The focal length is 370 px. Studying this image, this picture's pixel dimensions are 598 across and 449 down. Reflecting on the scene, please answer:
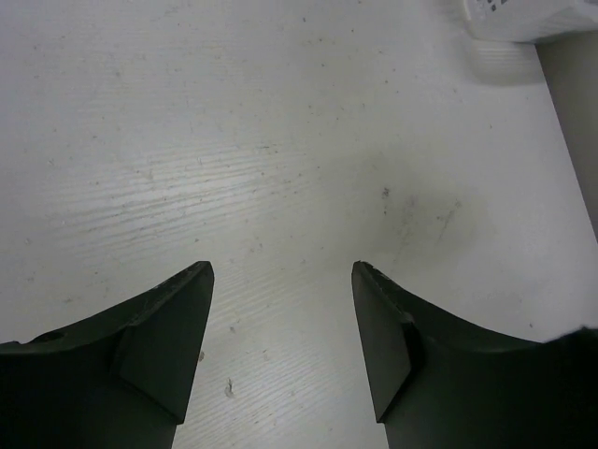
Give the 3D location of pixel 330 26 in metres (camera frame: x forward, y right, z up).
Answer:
(0.315, 0.033, 0.176)

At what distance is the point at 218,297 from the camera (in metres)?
0.229

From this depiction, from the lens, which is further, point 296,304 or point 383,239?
point 383,239

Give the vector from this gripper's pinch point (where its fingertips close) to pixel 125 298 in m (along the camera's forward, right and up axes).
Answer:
(0.053, -0.088, -0.022)

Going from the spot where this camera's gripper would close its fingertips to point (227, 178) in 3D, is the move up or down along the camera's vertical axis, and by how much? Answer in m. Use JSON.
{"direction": "up", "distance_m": 0.051}

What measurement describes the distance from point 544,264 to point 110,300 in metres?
0.467

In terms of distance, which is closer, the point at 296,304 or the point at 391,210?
the point at 296,304

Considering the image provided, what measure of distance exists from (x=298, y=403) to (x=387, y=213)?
0.550 feet

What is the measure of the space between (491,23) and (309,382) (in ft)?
1.408

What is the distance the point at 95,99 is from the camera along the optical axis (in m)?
0.211

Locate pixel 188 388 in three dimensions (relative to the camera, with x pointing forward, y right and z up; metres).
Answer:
(0.119, -0.034, -0.052)

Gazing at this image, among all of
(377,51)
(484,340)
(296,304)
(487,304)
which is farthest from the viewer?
(487,304)

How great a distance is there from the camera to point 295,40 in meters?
0.293

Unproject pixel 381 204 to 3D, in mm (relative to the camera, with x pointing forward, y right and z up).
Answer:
(313, 77, 22)

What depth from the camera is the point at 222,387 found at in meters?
0.222

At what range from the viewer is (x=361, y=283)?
129mm

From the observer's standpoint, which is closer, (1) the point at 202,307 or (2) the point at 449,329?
(2) the point at 449,329

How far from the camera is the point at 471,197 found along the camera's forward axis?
37.9cm

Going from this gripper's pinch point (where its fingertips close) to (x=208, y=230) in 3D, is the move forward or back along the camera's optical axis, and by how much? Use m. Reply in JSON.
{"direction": "forward", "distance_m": 0.083}

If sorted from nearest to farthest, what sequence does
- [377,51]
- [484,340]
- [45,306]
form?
[484,340] < [45,306] < [377,51]

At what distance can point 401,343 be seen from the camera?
8.2 centimetres

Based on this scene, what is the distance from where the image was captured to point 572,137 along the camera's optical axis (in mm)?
535

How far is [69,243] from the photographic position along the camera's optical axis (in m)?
0.193

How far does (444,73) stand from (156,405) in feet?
1.368

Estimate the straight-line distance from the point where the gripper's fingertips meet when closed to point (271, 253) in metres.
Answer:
0.103

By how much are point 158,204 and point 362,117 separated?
0.191 m

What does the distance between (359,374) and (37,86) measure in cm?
27.8
